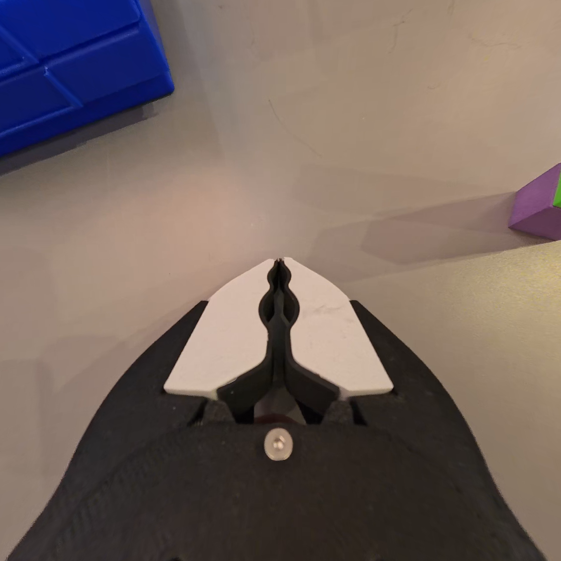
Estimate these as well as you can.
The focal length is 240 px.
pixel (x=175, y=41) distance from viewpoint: 190mm.
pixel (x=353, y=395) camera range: 62mm.
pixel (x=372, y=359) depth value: 71mm.
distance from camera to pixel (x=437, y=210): 143mm.
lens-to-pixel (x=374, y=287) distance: 140mm.
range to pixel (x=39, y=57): 127mm.
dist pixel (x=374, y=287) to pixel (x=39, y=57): 224mm.
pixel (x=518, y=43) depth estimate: 157mm.
